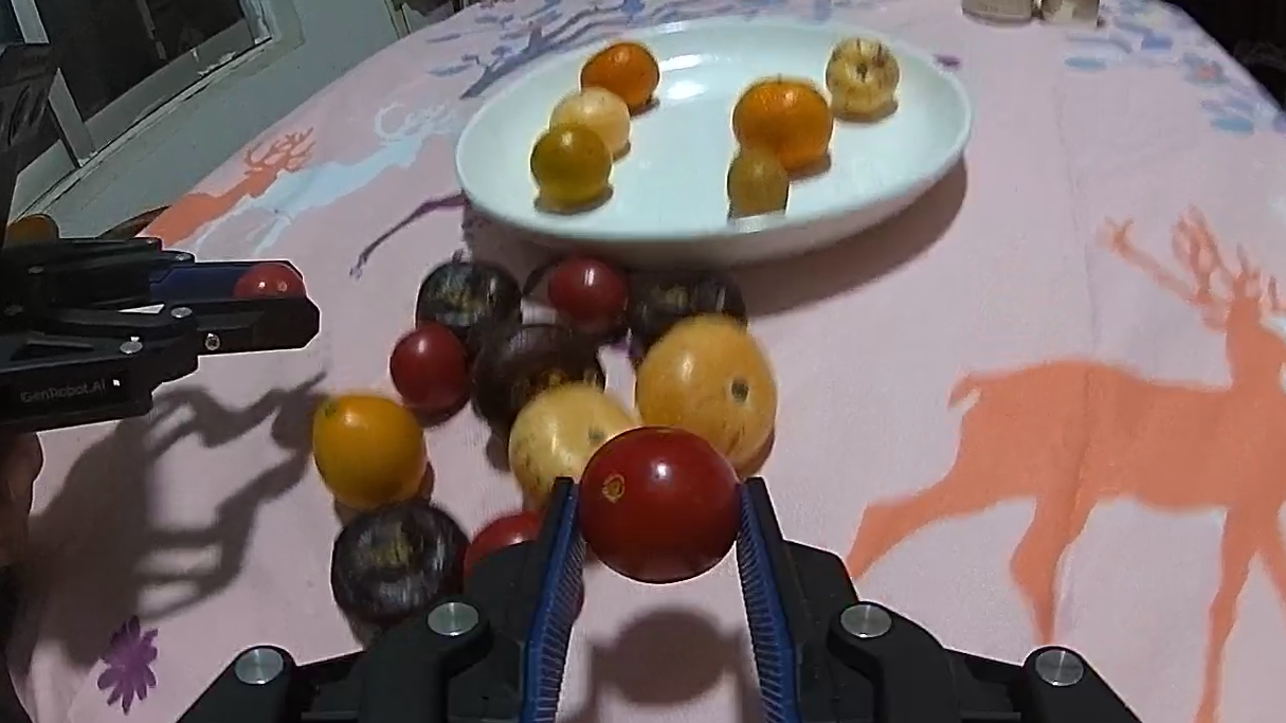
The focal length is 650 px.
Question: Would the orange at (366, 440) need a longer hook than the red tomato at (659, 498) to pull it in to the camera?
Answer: Yes.

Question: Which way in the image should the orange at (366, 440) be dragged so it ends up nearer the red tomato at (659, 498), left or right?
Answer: Right.

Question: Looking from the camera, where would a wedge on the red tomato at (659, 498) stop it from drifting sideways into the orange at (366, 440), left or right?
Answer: Left.

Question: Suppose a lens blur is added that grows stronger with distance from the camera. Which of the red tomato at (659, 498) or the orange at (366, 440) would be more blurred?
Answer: The orange.

